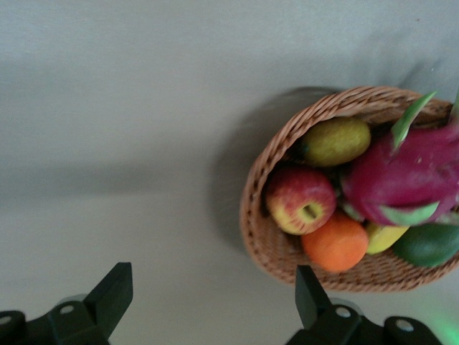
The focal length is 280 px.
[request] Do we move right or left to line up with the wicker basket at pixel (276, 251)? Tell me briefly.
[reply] The wicker basket at pixel (276, 251)? right.
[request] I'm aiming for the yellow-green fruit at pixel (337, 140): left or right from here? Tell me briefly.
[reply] I'd say right.
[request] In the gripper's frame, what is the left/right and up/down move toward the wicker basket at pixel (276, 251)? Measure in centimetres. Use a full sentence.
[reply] It's 6.3 cm right and 4.1 cm down in the gripper's frame.
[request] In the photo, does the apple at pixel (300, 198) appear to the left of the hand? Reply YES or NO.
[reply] NO
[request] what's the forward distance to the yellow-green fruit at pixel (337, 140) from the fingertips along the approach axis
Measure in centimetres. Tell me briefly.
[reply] Approx. 10.5 cm.
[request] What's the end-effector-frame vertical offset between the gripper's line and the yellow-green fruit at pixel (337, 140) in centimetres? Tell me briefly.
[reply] 8.6 cm up relative to the gripper axis.
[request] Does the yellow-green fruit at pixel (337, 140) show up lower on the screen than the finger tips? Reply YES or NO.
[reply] NO.
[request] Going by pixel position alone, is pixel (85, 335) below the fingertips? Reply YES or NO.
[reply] YES.
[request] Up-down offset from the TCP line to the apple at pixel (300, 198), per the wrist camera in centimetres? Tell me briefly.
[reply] Just 3.1 cm up.
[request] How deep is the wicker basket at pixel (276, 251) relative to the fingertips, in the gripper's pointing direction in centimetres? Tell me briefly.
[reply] The wicker basket at pixel (276, 251): 16.2 cm.
